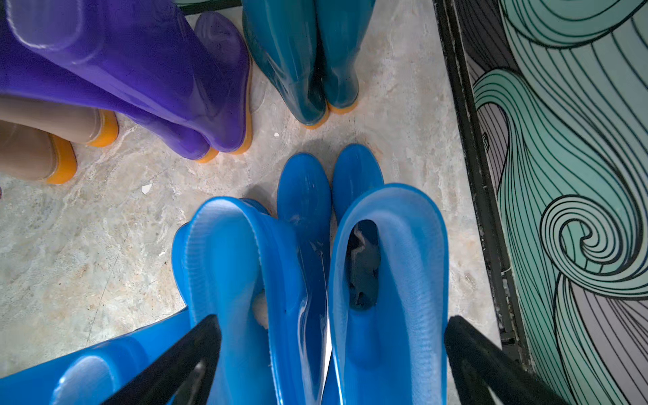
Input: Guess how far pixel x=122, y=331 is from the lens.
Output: 38.0 centimeters
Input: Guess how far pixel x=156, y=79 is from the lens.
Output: 20.0 centimeters
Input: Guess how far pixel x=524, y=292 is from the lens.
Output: 39.1 centimeters
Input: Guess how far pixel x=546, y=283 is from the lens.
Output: 34.9 centimeters
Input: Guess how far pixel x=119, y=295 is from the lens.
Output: 38.7 centimeters
